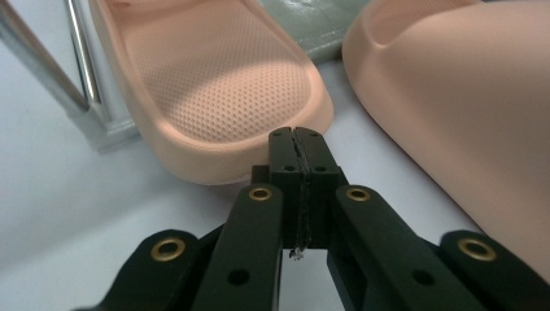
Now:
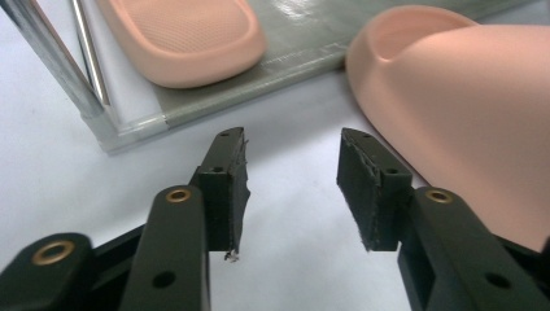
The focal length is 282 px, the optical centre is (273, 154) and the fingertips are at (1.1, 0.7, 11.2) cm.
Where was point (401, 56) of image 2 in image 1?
[398, 40]
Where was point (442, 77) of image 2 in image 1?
[440, 60]
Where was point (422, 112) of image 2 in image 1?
[419, 98]
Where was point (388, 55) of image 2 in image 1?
[384, 40]
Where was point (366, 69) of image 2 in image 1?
[362, 57]
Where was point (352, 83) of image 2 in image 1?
[348, 73]
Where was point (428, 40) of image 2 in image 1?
[426, 22]
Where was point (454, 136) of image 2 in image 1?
[452, 123]
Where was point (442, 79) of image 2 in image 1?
[440, 62]
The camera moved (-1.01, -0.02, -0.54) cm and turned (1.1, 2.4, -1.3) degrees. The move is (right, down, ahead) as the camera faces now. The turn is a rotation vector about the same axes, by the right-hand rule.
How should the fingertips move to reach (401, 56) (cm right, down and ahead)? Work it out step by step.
Match in image 1: (398, 40)
Lens distortion: small
With the camera's turn undone = (398, 40) rotated by (-1.1, -2.4, 1.3) degrees = (386, 51)
Disparity in x = 386 - 401 = -15 px
Pixels from centre = 386 - 273 = 113 px
Depth = (focal length * move right - pixels from centre * move ahead) / disparity = (282 * (-1.01) - 113 * (-0.54)) / (-15) = (-284.82 - (-61.02)) / (-15) = -223.8 / (-15) = 14.9 cm
Right of the camera = (x - centre x) * depth / focal length = (401 - 273) * 14.9 / 282 = 6.8 cm
Down from the camera = (y - centre y) * depth / focal length = (56 - 154) * 14.9 / 282 = -5.2 cm
Offset = (right, down, depth) - fingertips = (6.8, -5.2, 14.9) - (1.1, 0.7, 11.2) = (5.7, -5.9, 3.7) cm
Between the fingers? no
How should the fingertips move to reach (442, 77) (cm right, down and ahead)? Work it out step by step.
Match in image 1: (440, 60)
Lens distortion: small
With the camera's turn undone = (440, 60) rotated by (-1.1, -2.4, 1.3) degrees = (425, 72)
Disparity in x = 425 - 442 = -17 px
Pixels from centre = 425 - 273 = 152 px
Depth = (focal length * move right - pixels from centre * move ahead) / disparity = (282 * (-1.01) - 152 * (-0.54)) / (-17) = (-284.82 - (-82.08)) / (-17) = -202.74 / (-17) = 11.9 cm
Right of the camera = (x - centre x) * depth / focal length = (442 - 273) * 11.9 / 282 = 7.1 cm
Down from the camera = (y - centre y) * depth / focal length = (77 - 154) * 11.9 / 282 = -3.2 cm
Offset = (right, down, depth) - fingertips = (7.1, -3.2, 11.9) - (1.1, 0.7, 11.2) = (6.0, -3.9, 0.7) cm
Between the fingers? no
